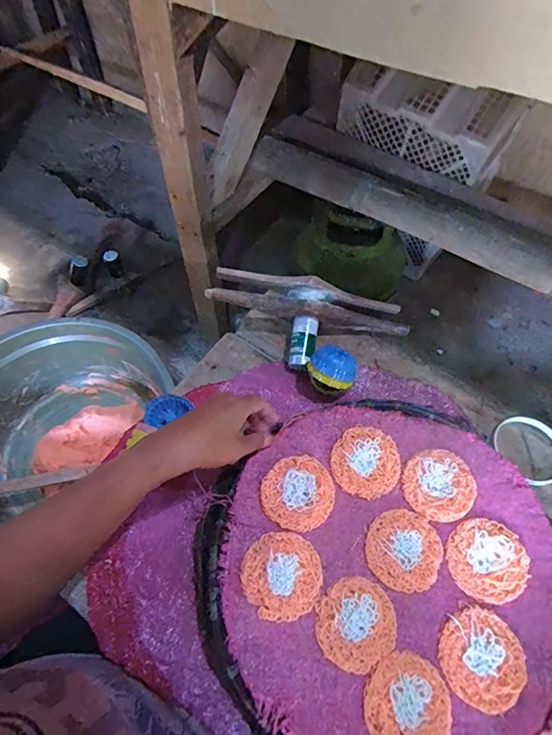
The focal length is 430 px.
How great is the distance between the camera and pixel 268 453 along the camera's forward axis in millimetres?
479

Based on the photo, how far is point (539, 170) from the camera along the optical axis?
1011 mm

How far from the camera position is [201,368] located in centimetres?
60.1

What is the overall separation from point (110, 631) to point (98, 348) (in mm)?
579

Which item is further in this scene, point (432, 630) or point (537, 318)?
point (537, 318)

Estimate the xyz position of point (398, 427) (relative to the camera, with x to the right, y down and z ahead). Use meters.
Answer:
(0.149, 0.073, 0.510)

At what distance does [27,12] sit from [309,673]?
7.111 feet

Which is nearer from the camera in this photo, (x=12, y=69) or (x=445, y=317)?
(x=445, y=317)

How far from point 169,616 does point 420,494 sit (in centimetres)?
29.8

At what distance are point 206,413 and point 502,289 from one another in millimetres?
1050

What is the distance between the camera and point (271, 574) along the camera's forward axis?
41.6 cm

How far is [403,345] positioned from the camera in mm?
640

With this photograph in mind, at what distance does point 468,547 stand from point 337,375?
23.9 cm

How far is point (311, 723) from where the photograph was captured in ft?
1.176

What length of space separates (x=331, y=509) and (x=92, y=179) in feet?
4.711

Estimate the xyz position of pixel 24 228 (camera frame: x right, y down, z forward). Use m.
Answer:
(-0.711, -0.392, 1.241)

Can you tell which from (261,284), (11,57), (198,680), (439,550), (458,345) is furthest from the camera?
(11,57)

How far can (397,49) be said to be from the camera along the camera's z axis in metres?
0.389

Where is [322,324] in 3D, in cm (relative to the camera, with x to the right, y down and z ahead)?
(6.8, -6.1, 61.0)

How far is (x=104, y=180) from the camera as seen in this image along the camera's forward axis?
147.8 cm

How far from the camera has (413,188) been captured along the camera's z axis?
71.3 centimetres

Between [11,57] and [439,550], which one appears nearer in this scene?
[439,550]

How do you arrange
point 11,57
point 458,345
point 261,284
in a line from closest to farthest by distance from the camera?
1. point 261,284
2. point 458,345
3. point 11,57
